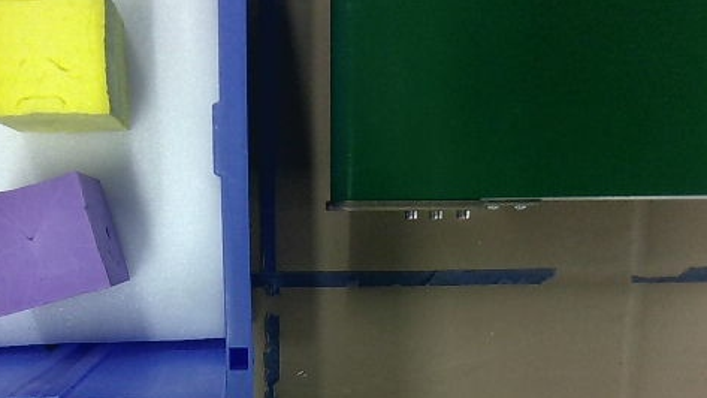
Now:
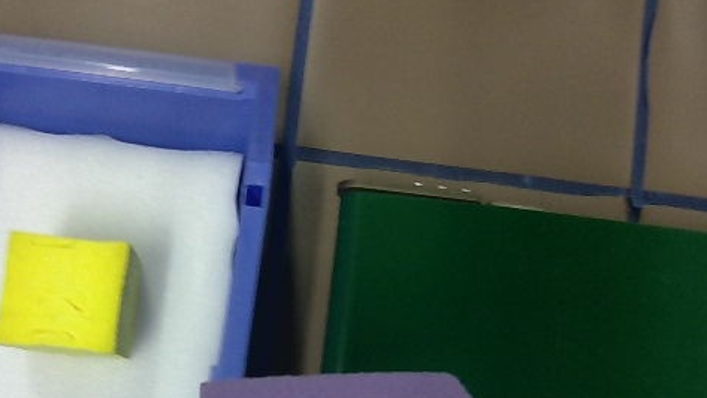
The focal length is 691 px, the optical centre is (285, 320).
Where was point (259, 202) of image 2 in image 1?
out of view
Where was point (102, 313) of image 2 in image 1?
[91, 71]
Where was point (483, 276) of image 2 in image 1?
out of view
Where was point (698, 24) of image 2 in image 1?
out of view
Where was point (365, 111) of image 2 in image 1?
out of view
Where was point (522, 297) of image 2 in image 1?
[547, 5]
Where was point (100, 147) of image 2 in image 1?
out of view
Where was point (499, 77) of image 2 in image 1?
out of view
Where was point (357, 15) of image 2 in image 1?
out of view
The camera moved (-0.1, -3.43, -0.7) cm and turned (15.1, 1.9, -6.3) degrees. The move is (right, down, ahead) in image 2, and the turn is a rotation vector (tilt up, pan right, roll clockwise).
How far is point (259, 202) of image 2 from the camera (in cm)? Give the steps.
In image 1: out of view, so can't triangulate
Depth ≈ 31.3 cm
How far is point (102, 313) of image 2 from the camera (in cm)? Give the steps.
In image 1: (91, 71)
Lens distortion: small
Without the rotation = (91, 71) rotated by (-15.1, -1.9, 6.3) degrees = (96, 242)
Shift in y = 242 − 313 = -71 px
Pixels from centre = 242 − 320 = -78 px
Depth = (focal length × move down − pixels from centre × move ahead) / shift = (691 × (-3.43) − (-78) × (-0.7)) / (-71) = (-2370.13 − 54.6) / (-71) = -2424.73 / (-71) = 34.2 cm
